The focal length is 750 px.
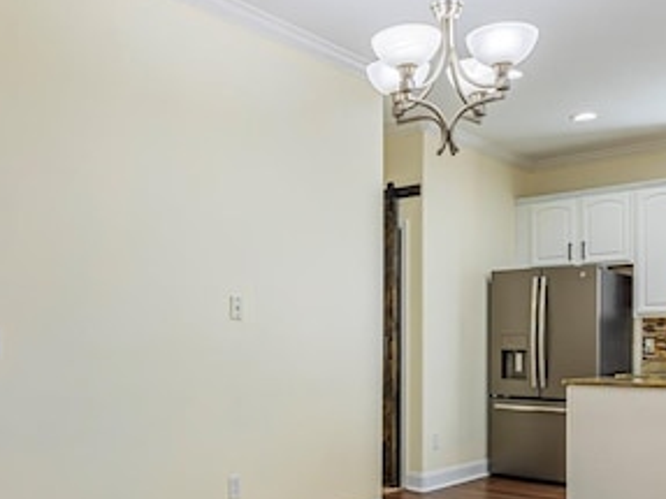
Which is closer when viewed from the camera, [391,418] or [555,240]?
[391,418]

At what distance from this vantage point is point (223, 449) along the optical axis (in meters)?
3.69

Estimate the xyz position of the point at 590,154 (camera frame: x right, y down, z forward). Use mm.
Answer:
(2303, -824, 7174)

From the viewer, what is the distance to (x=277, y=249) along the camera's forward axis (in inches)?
163

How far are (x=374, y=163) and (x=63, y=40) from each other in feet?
7.41

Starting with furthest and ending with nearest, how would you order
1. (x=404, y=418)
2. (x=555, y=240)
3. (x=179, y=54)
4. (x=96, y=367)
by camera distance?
(x=555, y=240)
(x=404, y=418)
(x=179, y=54)
(x=96, y=367)

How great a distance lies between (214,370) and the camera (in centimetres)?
369

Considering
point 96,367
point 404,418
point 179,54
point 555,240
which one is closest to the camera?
point 96,367

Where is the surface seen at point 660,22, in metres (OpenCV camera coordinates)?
(1.76, -1.21, 4.44)

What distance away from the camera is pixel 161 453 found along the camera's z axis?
3.37 m

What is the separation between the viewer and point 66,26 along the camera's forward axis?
322 cm

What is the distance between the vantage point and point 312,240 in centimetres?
438

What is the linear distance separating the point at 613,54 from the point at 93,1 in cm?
314

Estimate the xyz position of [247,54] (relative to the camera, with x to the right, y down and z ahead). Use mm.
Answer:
(-474, -1027, 4105)

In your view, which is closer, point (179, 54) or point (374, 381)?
point (179, 54)

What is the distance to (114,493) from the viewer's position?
10.3 ft

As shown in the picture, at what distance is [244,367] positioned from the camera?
3.86 m

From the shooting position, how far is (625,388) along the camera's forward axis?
4.55 meters

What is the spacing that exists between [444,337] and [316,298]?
2.04m

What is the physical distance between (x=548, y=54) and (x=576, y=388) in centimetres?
205

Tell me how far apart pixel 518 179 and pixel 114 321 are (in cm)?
506

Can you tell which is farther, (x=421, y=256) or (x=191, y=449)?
(x=421, y=256)

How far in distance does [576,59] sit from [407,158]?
155cm
